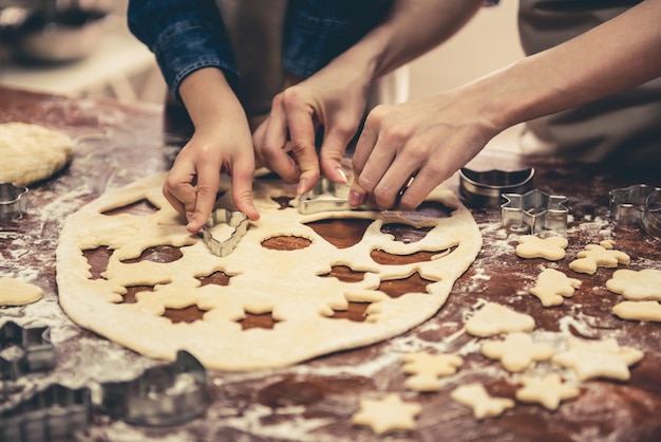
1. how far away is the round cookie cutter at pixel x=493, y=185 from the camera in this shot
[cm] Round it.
135 cm
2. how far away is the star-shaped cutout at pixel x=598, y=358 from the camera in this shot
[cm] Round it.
100 cm
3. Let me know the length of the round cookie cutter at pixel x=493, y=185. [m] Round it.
0.08 m
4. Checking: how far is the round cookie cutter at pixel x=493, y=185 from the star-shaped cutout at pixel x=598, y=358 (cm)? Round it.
38 cm
